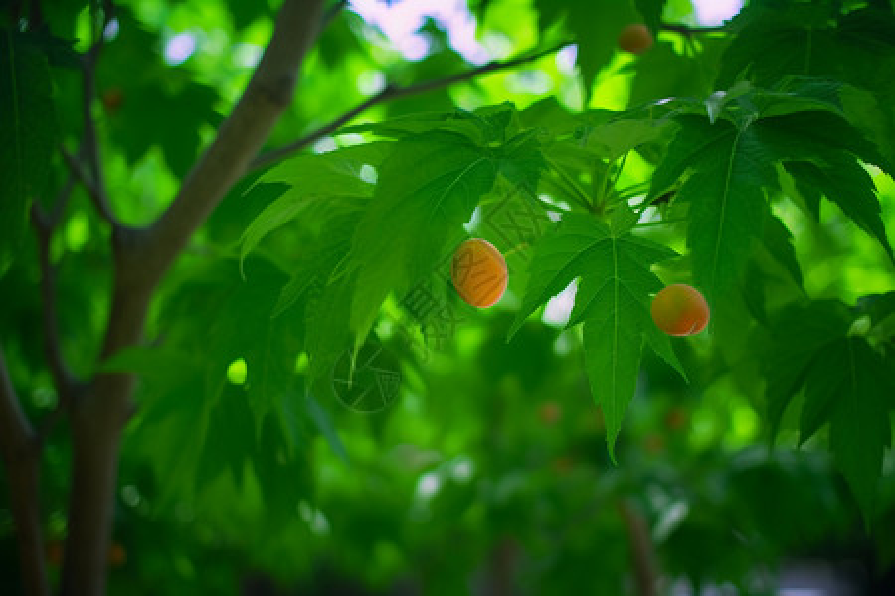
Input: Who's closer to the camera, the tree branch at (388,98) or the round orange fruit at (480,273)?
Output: round orange fruit
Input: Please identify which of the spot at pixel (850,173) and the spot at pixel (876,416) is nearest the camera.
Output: spot at pixel (850,173)
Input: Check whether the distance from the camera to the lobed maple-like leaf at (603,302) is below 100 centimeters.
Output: Yes.
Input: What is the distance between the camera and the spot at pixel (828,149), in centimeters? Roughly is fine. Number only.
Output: 63
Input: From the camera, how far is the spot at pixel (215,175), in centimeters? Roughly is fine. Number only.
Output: 92
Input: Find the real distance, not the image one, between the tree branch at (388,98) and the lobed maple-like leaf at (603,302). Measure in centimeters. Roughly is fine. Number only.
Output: 39
